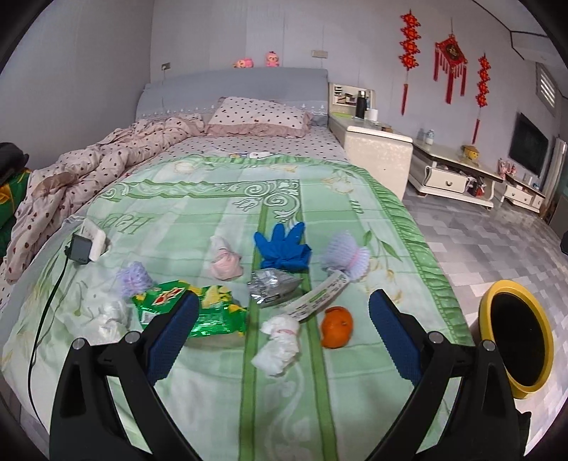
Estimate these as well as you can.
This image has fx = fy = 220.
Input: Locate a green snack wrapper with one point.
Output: (x=213, y=312)
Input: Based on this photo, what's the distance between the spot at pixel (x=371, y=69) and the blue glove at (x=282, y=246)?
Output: 2357 millimeters
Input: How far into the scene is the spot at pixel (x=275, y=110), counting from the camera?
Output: 1495 millimeters
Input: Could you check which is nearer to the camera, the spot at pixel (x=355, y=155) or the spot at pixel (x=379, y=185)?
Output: the spot at pixel (x=379, y=185)
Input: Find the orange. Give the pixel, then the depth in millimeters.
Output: (x=337, y=326), 249 millimeters
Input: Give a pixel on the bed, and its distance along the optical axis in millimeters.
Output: (x=220, y=199), 580 millimeters
